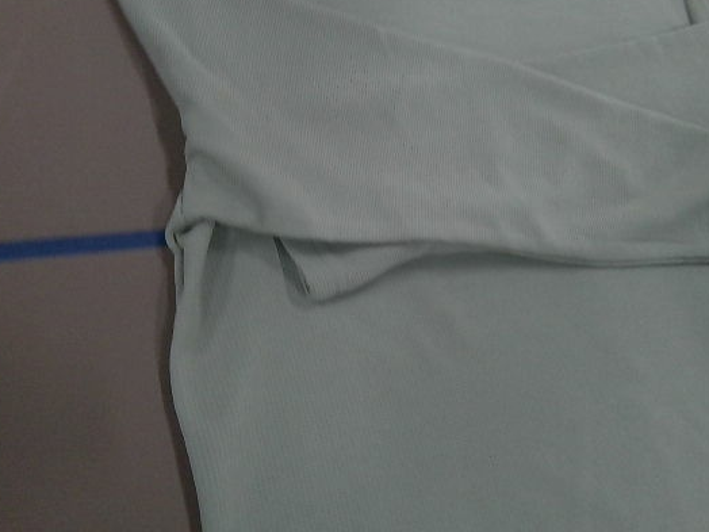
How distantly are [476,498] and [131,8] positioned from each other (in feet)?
1.081

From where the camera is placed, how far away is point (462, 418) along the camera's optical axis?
0.337 meters

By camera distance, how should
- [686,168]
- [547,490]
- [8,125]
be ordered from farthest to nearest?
[686,168] > [547,490] > [8,125]

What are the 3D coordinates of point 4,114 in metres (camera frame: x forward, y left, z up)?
(0.318, 0.175, 0.076)

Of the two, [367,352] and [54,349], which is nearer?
[54,349]

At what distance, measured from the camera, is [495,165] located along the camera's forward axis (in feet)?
1.326

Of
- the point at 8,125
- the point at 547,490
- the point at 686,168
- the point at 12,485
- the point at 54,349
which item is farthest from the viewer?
the point at 686,168

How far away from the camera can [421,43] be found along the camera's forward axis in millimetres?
422

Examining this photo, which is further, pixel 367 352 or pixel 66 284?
pixel 367 352

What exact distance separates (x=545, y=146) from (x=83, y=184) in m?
0.289

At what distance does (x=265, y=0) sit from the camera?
1.284ft

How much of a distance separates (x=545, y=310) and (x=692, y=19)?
339mm

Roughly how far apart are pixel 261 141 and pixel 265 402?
145 millimetres

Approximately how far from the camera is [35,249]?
0.988ft

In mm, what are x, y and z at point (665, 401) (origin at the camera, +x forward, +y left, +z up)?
(385, -192, -84)

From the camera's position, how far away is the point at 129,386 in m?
0.293

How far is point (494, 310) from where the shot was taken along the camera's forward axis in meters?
0.368

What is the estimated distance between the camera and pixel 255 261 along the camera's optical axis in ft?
1.091

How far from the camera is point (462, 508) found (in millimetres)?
320

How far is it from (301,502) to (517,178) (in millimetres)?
239

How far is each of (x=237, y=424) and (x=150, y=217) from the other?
11.4cm

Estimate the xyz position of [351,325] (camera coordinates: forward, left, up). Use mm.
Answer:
(337, 2, -32)
